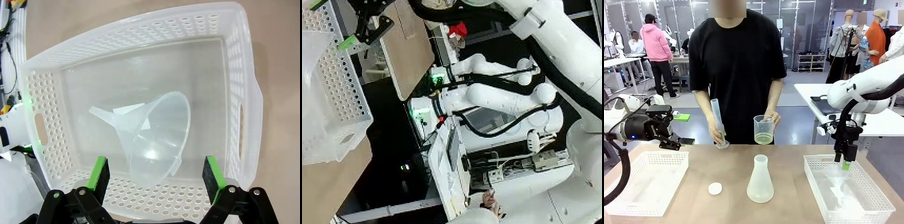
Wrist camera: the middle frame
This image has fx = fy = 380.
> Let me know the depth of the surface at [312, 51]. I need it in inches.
28.0 inches, roughly.
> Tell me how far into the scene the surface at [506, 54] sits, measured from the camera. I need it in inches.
Estimated at 174.5 inches.
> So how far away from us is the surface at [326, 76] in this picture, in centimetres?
Depth: 74.3 centimetres.
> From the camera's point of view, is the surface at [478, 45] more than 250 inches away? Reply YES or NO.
NO
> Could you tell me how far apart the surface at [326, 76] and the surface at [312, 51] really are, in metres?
Best guess: 0.062 metres.
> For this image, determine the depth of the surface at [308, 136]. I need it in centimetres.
Roughly 56.9 centimetres.
